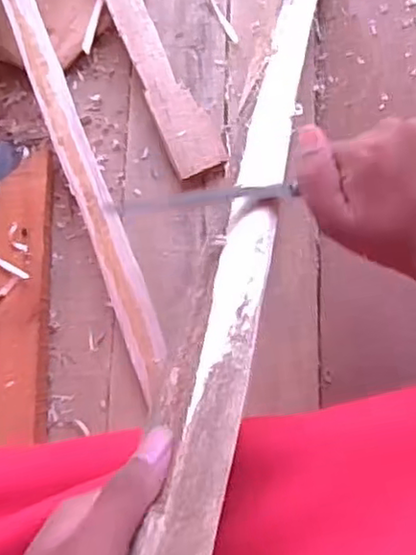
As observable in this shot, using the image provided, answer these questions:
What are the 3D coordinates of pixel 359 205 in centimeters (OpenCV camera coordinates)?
(8.7, -4.1, 34.7)

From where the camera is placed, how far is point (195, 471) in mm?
290

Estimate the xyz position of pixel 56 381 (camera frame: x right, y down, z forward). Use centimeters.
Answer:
(-12.4, 8.4, 57.1)

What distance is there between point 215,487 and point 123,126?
1.301ft

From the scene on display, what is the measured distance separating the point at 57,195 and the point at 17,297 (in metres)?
0.102

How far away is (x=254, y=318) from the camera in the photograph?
33.2 cm

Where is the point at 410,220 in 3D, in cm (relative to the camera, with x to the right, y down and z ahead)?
(11.6, -3.2, 34.3)

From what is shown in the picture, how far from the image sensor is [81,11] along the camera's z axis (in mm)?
601

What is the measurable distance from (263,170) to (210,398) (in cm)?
15.5

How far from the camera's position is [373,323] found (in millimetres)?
537

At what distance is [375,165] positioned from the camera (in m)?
0.341

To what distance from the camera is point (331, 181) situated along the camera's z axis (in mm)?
354

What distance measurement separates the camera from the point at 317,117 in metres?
0.571

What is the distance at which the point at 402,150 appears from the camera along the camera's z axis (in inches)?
13.42

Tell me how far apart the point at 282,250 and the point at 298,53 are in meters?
0.173

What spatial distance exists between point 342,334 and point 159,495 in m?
0.290

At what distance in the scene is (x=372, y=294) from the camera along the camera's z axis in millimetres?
536
